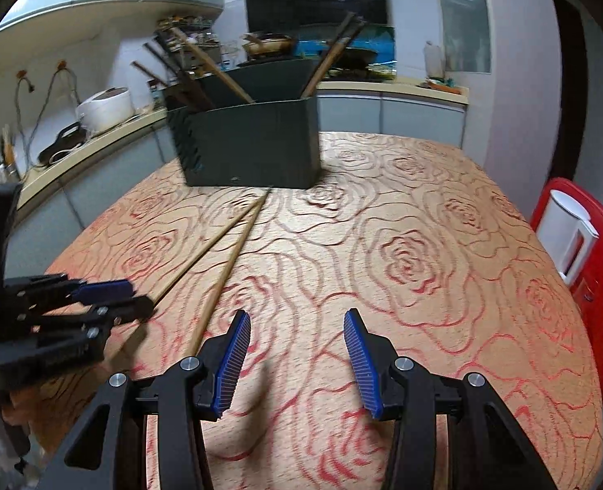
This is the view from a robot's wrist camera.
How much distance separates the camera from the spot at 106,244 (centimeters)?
26.1 cm.
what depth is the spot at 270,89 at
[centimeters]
27.7 cm.
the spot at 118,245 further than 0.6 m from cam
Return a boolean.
False
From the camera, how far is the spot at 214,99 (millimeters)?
296 mm.
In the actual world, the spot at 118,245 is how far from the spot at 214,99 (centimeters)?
23.4 cm.
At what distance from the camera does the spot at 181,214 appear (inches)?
11.5 in.
